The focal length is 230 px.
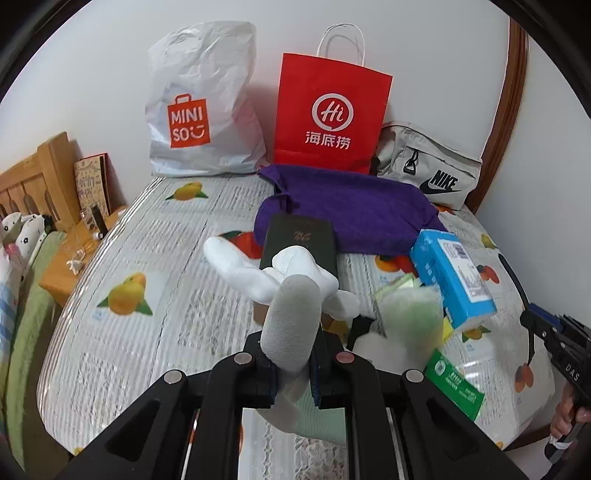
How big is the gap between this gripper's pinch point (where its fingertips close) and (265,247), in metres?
0.114

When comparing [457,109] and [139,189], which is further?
[139,189]

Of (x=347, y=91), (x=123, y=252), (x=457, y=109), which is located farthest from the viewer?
(x=457, y=109)

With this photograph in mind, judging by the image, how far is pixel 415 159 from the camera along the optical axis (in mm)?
438

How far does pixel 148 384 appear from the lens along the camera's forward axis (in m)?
0.163

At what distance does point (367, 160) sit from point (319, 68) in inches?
9.22

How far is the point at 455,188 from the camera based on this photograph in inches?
18.48

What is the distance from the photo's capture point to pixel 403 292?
0.220 m

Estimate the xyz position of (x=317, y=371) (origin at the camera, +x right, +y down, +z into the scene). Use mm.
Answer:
(9, 41, 73)

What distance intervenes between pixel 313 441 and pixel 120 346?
0.217 metres

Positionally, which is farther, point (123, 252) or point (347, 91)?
point (347, 91)

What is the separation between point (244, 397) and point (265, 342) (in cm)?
2.4

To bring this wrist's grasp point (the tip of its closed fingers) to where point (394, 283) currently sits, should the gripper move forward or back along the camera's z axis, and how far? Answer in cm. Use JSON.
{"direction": "forward", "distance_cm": 10.1}

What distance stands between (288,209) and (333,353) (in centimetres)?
30.4

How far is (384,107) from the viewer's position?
1.222 feet

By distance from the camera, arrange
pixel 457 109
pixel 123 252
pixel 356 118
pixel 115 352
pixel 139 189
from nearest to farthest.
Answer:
pixel 115 352 → pixel 123 252 → pixel 356 118 → pixel 457 109 → pixel 139 189

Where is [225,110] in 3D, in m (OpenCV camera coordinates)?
(-0.112, -0.249, 0.316)

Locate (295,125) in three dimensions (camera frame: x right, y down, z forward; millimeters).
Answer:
(8, -273, 416)

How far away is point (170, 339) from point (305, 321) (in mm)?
188

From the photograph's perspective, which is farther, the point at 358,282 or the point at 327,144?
the point at 327,144

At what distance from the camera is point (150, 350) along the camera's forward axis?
18.8 centimetres

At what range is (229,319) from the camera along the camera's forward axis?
0.232 metres

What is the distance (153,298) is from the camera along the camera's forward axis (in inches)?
9.08

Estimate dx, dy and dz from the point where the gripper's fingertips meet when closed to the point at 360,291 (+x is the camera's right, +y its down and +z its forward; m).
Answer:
(0.090, 0.011, 0.155)

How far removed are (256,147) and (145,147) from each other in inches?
14.64

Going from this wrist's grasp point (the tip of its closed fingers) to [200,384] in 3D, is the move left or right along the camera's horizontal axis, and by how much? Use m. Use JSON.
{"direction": "left", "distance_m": 0.033}

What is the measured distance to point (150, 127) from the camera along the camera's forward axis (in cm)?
34.3
